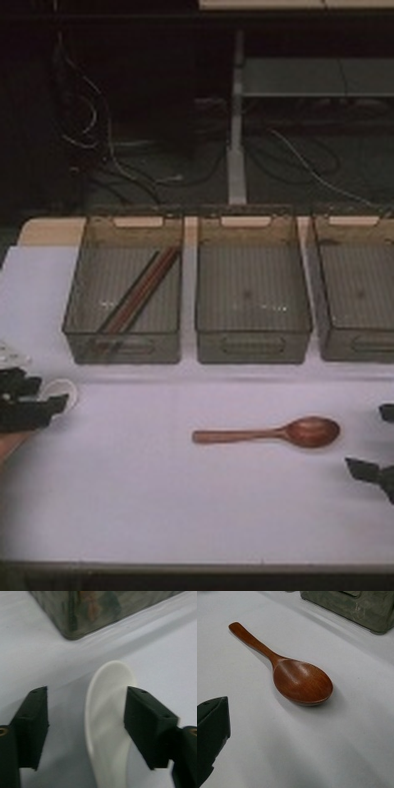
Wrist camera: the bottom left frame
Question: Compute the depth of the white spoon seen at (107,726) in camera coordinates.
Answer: 0.098 meters

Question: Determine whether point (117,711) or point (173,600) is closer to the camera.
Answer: point (117,711)

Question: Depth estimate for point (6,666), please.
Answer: 0.121 meters

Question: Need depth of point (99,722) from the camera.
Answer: 0.097 meters

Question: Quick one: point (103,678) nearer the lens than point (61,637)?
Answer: yes

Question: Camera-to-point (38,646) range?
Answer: 0.133 meters

